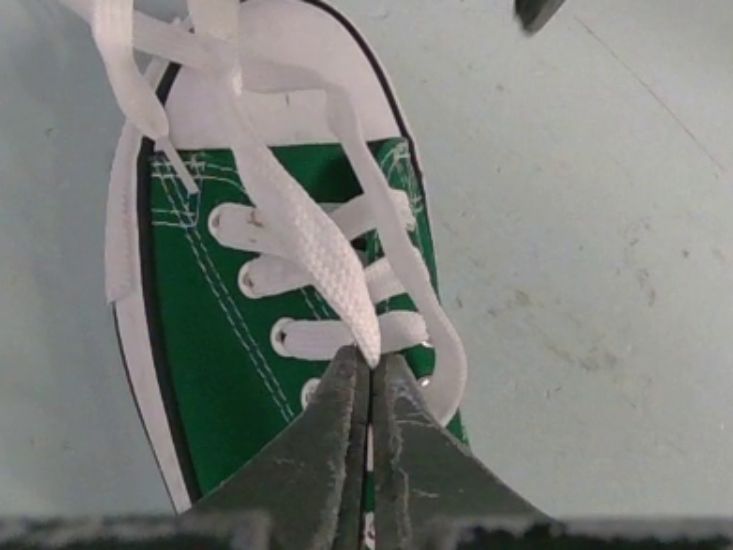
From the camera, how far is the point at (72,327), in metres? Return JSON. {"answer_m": 0.225}
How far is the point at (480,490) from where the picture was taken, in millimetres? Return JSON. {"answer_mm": 84}
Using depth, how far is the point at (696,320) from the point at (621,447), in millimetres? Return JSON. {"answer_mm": 65}
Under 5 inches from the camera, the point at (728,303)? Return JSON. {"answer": false}
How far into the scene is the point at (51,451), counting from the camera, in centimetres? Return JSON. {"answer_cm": 21.5}
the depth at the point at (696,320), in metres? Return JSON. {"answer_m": 0.312}
